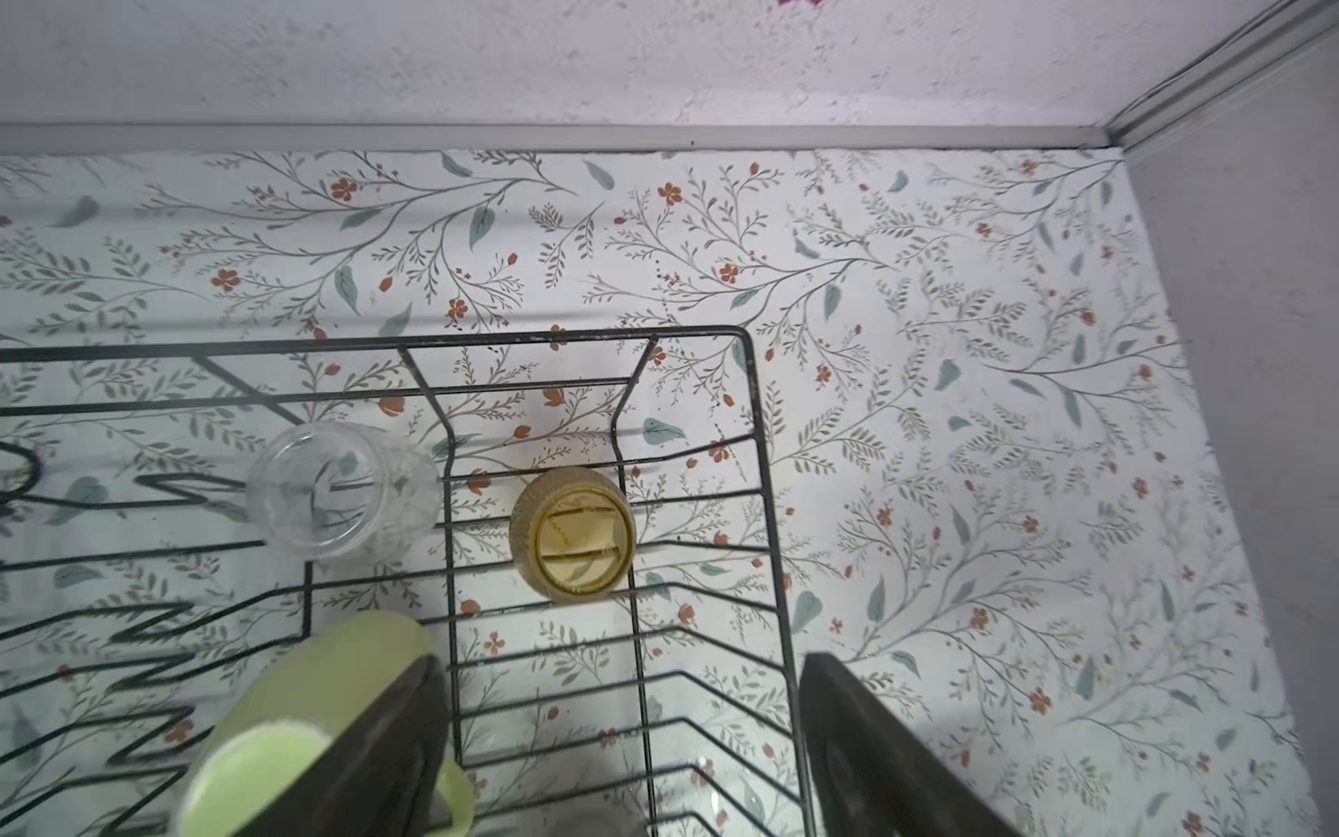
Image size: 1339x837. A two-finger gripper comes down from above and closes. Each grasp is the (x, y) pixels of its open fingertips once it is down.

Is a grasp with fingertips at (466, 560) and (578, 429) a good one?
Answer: No

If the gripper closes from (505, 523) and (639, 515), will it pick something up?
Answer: Yes

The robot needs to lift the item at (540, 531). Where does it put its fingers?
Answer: [[520, 608], [624, 470]]

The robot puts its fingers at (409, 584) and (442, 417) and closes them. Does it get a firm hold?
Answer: No

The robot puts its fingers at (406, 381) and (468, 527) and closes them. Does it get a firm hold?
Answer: No

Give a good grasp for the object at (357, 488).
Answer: [[351, 581], [380, 410]]

